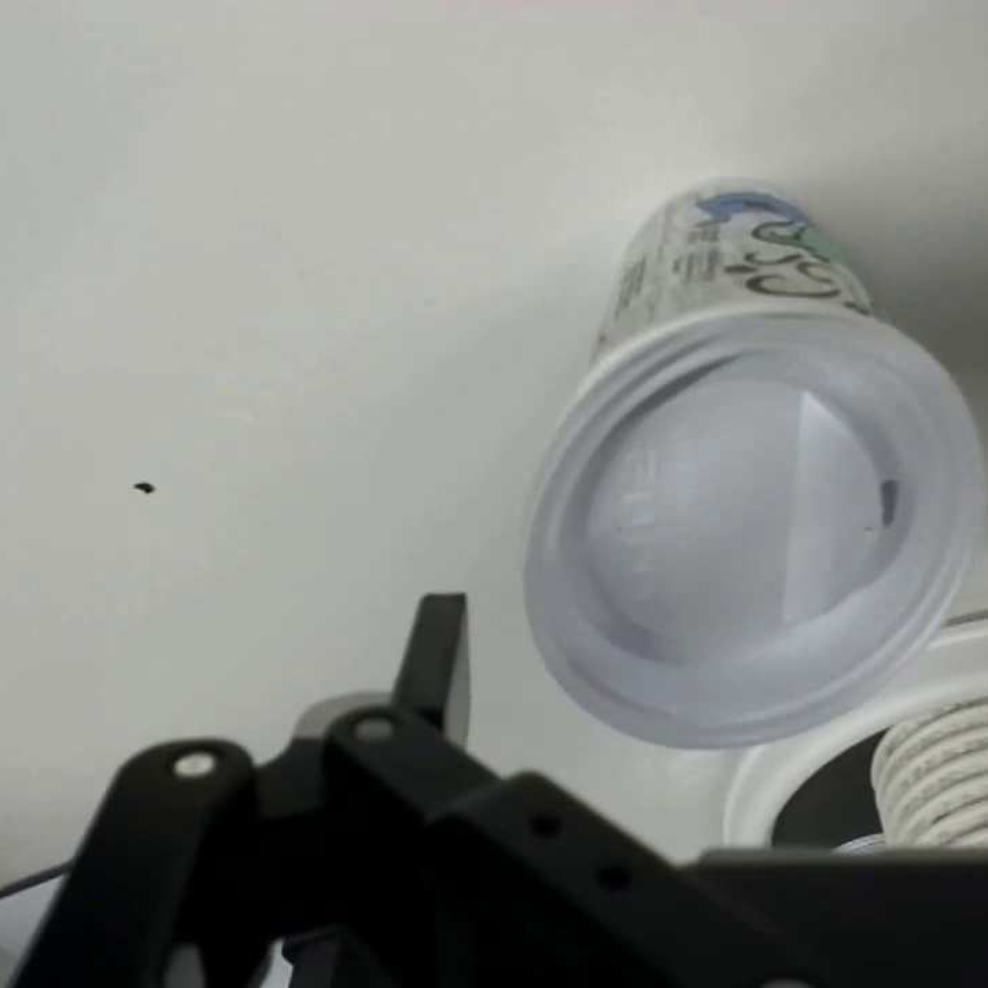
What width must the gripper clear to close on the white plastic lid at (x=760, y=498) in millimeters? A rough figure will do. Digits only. 88
